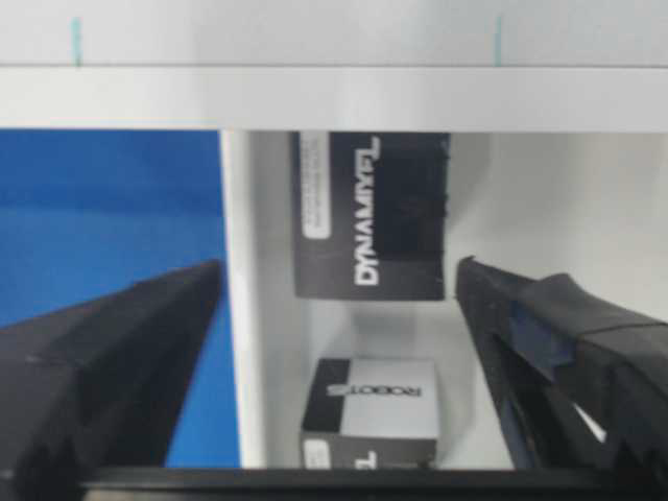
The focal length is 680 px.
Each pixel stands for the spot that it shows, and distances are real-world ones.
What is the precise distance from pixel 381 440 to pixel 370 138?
0.328ft

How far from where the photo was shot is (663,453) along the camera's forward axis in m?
0.079

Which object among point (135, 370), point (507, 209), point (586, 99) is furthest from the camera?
point (507, 209)

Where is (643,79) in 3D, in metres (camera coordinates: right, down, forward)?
(0.072, -0.042, 0.156)

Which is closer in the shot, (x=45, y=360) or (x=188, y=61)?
(x=45, y=360)

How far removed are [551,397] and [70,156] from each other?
20.3 centimetres

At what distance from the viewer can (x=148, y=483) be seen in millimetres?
83

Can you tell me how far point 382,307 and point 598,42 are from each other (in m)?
0.140

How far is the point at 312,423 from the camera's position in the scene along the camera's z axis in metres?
0.231

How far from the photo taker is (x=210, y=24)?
15.9 centimetres

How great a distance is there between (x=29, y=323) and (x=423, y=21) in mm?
109

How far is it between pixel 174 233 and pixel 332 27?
5.10 inches

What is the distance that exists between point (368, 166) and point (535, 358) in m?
0.093

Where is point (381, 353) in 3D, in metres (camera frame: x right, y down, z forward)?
(0.021, 0.038, 0.276)

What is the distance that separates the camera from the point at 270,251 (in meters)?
0.253

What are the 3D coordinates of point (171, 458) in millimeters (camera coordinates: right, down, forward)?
(-71, 89, 303)

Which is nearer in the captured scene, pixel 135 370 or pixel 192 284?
pixel 135 370

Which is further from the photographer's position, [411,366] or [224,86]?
[411,366]

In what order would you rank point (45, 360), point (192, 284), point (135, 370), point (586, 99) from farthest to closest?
point (586, 99) > point (192, 284) > point (135, 370) > point (45, 360)

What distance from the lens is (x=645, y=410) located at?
8.2cm

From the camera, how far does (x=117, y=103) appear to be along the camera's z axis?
0.544ft

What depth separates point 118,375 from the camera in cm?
10.2

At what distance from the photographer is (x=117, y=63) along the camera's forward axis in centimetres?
16.3
